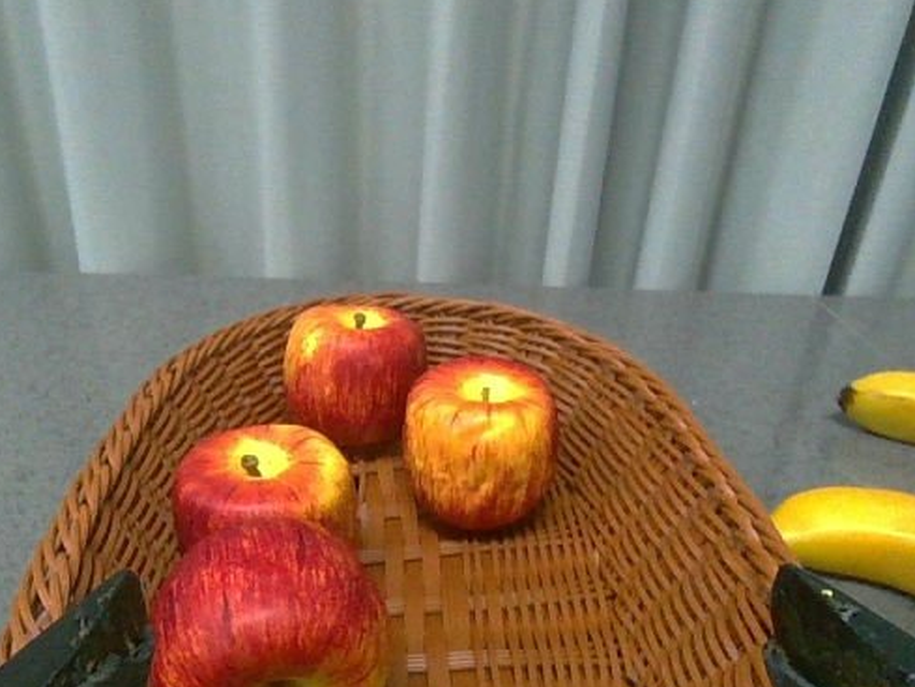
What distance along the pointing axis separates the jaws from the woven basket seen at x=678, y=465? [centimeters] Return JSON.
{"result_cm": 16.9}
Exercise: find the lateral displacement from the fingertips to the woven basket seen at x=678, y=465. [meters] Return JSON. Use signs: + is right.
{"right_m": 0.110}
